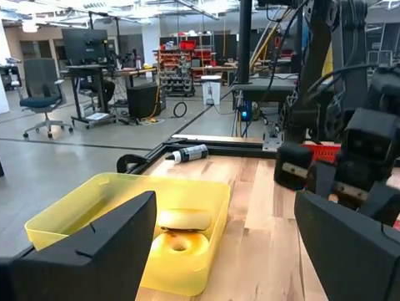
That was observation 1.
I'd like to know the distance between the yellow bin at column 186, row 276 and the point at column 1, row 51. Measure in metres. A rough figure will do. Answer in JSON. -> {"result_m": 6.7}
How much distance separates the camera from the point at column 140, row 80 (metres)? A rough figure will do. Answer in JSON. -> {"result_m": 5.4}
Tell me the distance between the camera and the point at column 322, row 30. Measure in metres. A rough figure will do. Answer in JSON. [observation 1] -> {"result_m": 0.5}
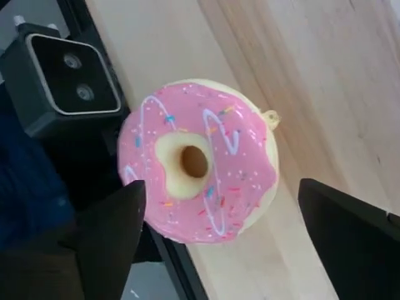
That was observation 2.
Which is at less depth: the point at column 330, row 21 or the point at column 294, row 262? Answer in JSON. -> {"result": "point at column 330, row 21"}
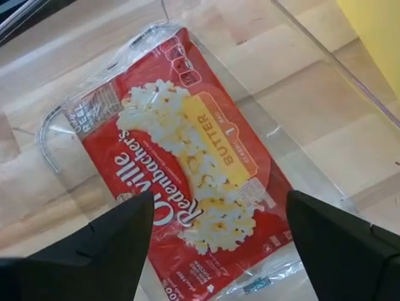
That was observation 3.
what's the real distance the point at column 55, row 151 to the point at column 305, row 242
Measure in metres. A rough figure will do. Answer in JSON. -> {"result_m": 0.2}
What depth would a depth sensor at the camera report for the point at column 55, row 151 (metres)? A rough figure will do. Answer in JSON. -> {"result_m": 0.2}
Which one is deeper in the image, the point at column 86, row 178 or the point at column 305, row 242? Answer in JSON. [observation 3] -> {"result": "point at column 86, row 178"}
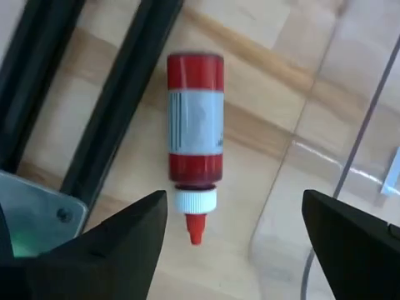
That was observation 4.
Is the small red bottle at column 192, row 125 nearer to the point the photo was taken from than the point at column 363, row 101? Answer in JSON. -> {"result": true}
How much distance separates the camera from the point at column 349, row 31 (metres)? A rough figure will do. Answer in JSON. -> {"result_m": 0.2}
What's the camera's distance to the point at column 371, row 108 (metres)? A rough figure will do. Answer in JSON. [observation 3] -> {"result_m": 0.2}
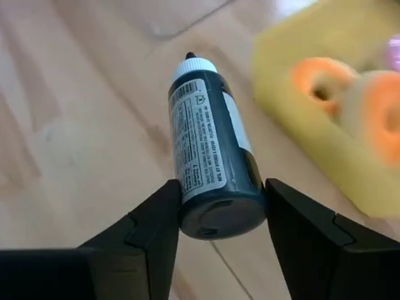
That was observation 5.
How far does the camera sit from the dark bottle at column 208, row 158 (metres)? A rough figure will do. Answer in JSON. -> {"result_m": 0.1}
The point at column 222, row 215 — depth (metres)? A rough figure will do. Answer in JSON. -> {"result_m": 0.1}
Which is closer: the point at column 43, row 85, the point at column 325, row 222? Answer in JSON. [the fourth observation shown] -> {"result": "point at column 325, row 222"}
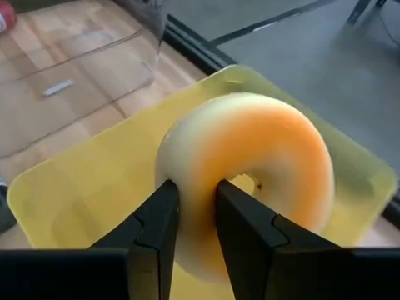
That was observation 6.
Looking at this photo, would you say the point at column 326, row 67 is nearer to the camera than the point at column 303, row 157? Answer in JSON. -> {"result": false}
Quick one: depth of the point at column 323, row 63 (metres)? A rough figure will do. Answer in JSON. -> {"result_m": 2.1}
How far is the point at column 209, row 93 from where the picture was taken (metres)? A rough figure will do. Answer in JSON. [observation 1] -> {"result_m": 5.4}
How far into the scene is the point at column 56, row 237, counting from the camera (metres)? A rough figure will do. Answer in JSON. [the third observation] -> {"result_m": 0.2}
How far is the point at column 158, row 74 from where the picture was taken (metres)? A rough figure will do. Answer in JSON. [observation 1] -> {"result_m": 5.3}
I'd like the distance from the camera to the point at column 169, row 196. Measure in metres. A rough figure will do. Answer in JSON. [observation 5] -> {"result_m": 0.1}
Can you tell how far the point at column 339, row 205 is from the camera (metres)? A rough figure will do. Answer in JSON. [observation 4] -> {"result_m": 0.1}
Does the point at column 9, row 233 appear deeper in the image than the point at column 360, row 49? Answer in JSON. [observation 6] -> {"result": false}
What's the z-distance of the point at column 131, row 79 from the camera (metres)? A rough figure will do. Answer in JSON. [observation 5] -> {"result_m": 0.3}
